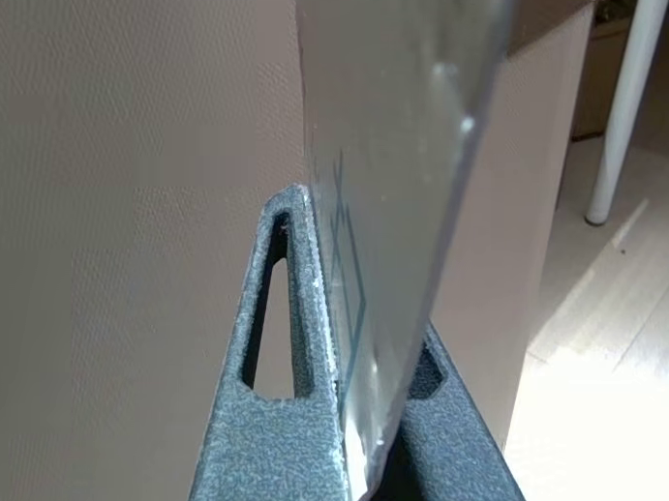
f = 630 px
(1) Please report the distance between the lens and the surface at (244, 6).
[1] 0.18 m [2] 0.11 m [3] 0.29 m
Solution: 1
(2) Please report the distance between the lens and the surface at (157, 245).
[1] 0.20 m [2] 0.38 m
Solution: 1
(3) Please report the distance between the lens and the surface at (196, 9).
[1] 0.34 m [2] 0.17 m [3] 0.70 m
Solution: 2
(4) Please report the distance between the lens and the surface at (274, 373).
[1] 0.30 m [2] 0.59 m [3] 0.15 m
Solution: 1
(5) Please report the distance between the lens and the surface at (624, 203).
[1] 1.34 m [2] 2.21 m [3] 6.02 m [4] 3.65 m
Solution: 1
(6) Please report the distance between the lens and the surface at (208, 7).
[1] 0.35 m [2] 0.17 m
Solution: 2
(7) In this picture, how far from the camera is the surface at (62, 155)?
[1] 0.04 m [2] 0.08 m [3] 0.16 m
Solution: 3
